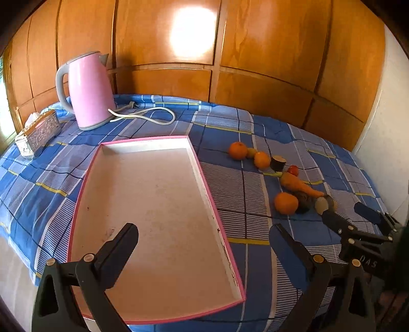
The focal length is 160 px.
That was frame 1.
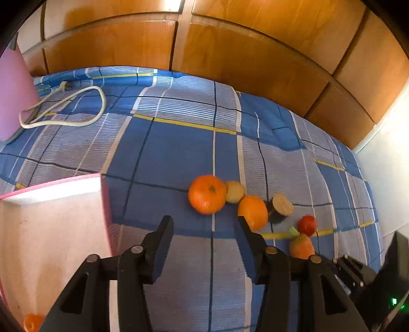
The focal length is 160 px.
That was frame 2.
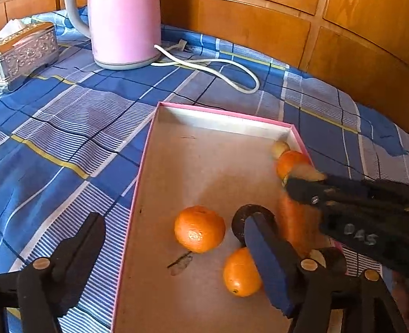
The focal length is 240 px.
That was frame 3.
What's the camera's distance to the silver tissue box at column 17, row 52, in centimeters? 29.9
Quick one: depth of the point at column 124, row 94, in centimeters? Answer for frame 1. 48.8
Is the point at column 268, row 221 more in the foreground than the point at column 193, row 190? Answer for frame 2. No
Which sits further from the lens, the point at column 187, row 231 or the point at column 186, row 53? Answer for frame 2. point at column 186, row 53
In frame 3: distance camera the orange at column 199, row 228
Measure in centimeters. 17.3
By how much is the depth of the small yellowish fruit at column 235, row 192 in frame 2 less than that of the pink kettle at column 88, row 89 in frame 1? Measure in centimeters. 13.1
